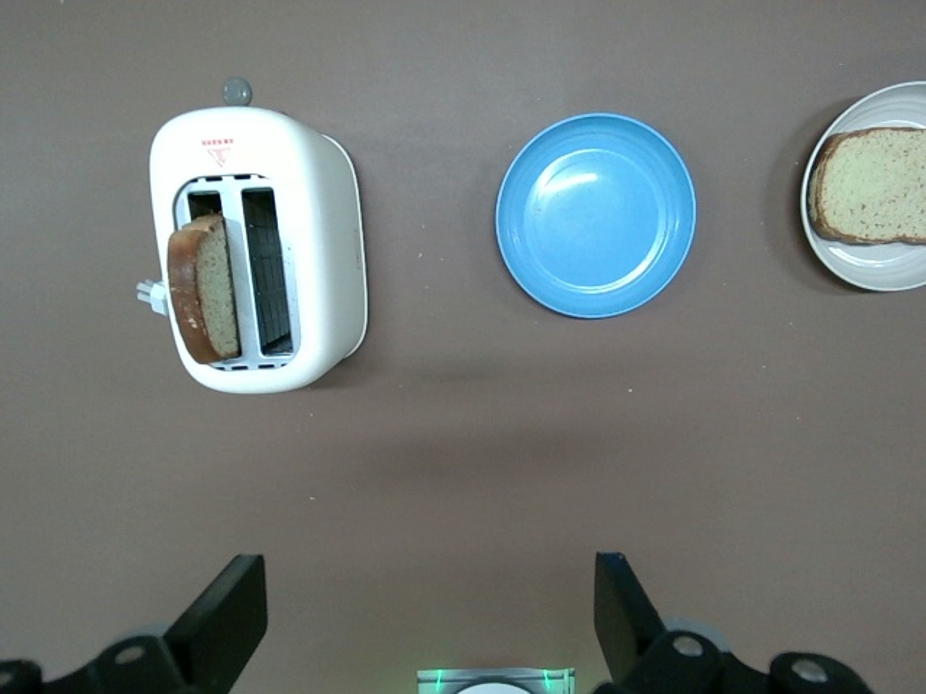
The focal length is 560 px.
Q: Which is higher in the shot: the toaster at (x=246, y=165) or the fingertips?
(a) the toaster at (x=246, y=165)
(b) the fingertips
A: a
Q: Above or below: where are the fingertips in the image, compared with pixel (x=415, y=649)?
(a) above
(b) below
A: a
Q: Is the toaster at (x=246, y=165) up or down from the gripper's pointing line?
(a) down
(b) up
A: b
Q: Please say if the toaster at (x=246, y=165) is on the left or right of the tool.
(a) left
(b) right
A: a
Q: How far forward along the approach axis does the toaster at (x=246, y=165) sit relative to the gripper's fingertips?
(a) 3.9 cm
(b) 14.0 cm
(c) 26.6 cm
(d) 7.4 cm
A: c
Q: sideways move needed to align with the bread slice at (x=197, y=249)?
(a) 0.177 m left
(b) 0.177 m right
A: a
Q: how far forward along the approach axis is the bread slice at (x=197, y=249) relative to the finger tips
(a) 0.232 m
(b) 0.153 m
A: a
